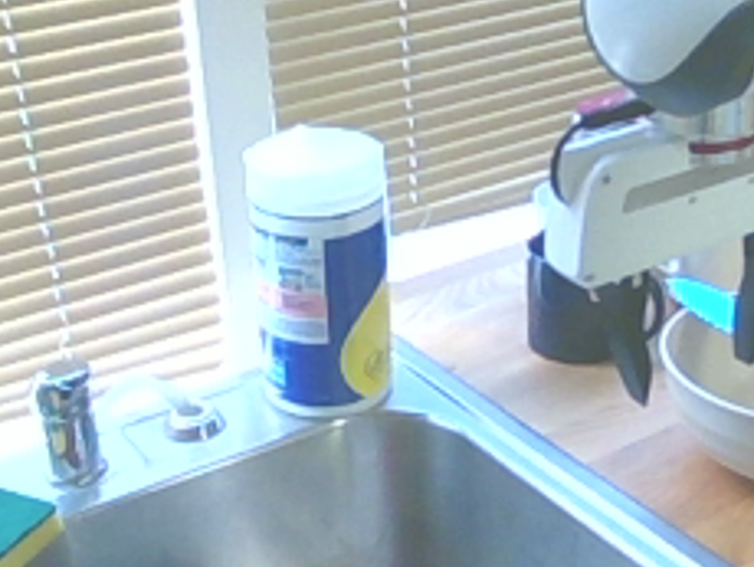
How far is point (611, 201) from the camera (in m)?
0.70
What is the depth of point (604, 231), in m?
0.70
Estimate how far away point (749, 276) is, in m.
0.79
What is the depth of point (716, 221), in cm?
73.9
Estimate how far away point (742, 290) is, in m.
0.80
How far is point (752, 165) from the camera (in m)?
0.74
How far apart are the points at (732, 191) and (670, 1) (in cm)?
22.7
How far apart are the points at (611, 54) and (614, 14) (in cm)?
1.9
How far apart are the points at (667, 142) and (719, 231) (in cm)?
7.5
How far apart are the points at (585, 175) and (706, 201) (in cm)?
8.9
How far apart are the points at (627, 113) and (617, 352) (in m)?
0.15
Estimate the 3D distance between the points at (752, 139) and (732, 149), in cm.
1.7
